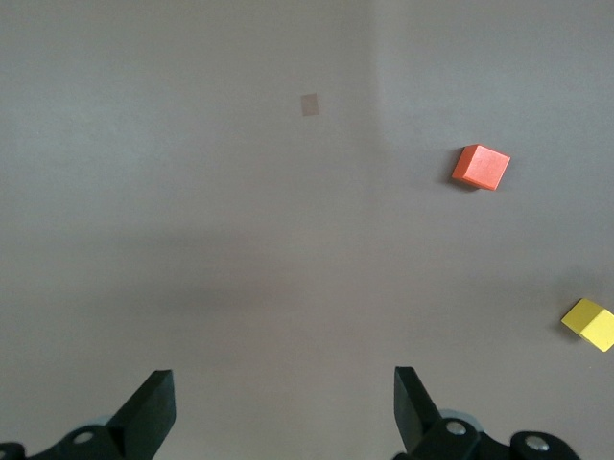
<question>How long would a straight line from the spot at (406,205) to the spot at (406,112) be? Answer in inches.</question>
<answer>5.3 inches.</answer>
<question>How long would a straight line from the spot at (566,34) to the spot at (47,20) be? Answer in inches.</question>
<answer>28.8 inches.</answer>
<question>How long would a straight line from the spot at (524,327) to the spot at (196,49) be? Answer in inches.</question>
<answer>25.8 inches.</answer>
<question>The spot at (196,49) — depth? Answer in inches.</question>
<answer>20.9 inches.</answer>
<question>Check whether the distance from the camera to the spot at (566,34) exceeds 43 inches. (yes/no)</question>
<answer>No.</answer>
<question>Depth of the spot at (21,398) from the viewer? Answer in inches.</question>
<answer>25.2 inches.</answer>
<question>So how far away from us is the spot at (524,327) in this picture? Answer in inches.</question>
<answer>23.1 inches.</answer>
